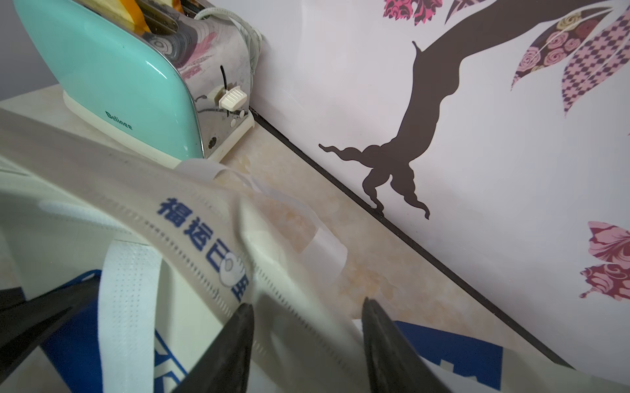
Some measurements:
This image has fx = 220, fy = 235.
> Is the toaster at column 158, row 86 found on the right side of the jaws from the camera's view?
no
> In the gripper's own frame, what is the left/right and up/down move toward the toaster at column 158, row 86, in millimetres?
left: 177, up: 72
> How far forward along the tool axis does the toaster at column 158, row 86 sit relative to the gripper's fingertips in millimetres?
219
